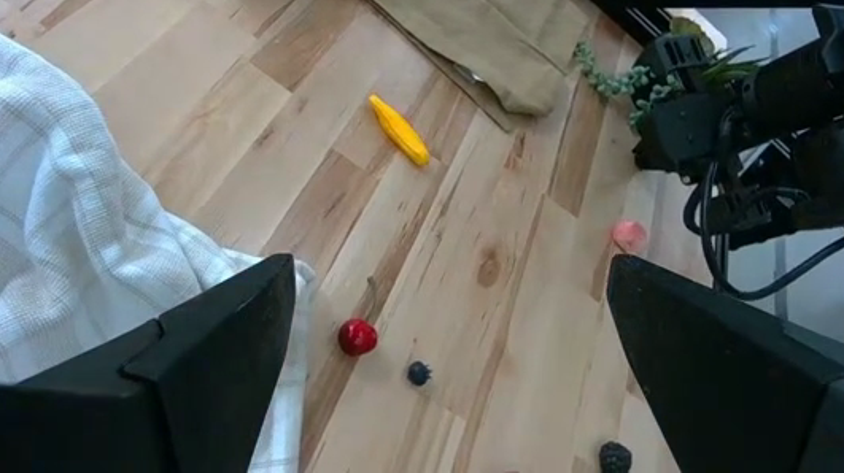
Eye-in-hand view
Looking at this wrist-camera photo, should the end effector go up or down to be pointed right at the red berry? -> down
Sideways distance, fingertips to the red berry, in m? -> left by 0.046
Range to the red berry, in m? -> 0.311
